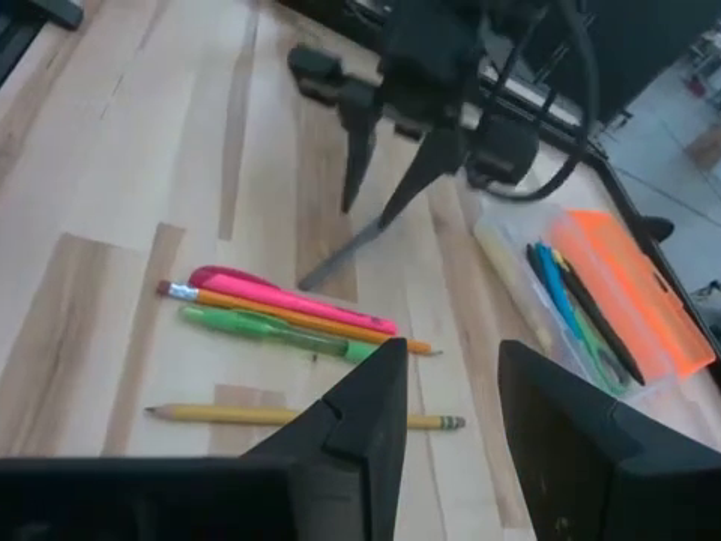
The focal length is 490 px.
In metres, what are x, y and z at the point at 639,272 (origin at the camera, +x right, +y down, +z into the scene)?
(0.345, 0.003, 0.573)

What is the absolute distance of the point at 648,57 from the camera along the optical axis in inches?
141.69

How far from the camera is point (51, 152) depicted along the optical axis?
30.1 centimetres

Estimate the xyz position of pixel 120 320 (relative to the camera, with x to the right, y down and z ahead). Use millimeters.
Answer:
(-120, 26, 259)

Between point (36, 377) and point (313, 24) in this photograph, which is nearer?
point (36, 377)

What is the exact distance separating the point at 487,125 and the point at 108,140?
0.24 meters

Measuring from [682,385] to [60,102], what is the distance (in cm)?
62.1

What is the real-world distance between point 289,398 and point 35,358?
0.12 m

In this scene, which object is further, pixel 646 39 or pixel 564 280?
pixel 646 39

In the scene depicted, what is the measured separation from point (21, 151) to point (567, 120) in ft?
2.55

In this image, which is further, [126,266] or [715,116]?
[715,116]

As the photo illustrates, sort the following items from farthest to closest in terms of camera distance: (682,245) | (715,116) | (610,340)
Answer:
(715,116) > (682,245) > (610,340)

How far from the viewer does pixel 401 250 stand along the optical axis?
40.6 centimetres

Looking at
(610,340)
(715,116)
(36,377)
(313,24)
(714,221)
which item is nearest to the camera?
(36,377)

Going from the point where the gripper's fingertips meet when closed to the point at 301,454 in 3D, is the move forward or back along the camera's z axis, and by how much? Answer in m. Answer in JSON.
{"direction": "back", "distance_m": 0.048}

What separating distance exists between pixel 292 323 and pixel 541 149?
0.56 meters

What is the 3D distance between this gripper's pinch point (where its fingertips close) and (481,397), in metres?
0.26

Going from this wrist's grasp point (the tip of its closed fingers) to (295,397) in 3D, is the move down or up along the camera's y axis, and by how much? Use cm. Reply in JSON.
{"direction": "down", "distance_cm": 5.2}

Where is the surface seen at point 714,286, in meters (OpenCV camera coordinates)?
(2.373, 0.106, 3.045)

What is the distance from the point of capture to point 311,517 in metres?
0.04

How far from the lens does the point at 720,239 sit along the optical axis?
3696mm

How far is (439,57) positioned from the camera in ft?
0.95

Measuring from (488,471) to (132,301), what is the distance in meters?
0.24

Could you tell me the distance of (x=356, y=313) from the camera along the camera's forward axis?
0.33 metres

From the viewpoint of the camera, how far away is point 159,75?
1.275 feet

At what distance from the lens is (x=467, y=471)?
0.995 feet

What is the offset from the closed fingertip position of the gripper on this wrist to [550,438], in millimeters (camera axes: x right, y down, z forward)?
(8, 7, -33)
